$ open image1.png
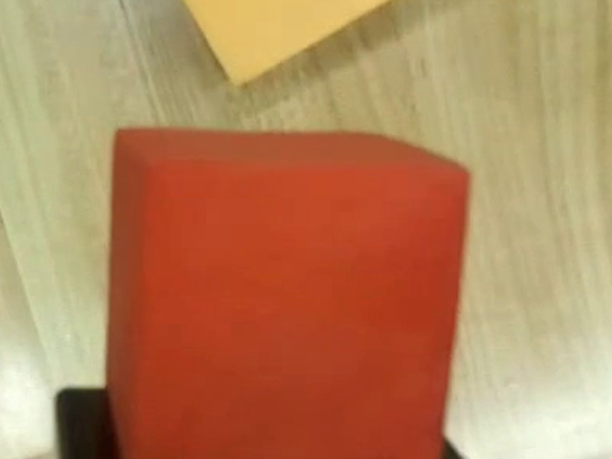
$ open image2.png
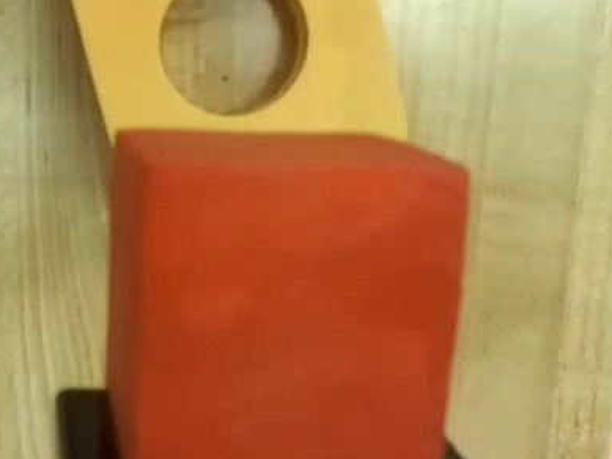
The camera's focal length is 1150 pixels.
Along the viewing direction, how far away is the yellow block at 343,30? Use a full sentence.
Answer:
The distance from the camera to the yellow block at 343,30 is 31.3 cm.
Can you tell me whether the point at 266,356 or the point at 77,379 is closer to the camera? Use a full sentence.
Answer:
The point at 266,356 and the point at 77,379 differ in depth, and the closer of them is the point at 266,356.
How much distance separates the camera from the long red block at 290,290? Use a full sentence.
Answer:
The camera is separated from the long red block at 290,290 by 13.4 cm.
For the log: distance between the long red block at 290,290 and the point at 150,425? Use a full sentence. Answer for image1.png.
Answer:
Measured point to point, the long red block at 290,290 and the point at 150,425 are 2.2 cm apart.
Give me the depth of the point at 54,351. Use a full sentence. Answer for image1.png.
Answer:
The camera sees the point at 54,351 at a depth of 38.0 cm.
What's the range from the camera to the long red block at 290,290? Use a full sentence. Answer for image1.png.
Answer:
Measured from the camera, the long red block at 290,290 is 13.2 cm away.
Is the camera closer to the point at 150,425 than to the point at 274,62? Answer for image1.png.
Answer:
yes
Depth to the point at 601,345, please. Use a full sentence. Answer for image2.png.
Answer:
The point at 601,345 is at a depth of 36.5 cm.
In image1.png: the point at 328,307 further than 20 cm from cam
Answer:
no
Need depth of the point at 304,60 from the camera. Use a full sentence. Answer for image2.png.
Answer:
Measured from the camera, the point at 304,60 is 31.8 cm away.
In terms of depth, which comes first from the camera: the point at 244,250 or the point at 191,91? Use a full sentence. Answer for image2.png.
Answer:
Measured from the camera, the closer of the point at 244,250 and the point at 191,91 is the point at 244,250.
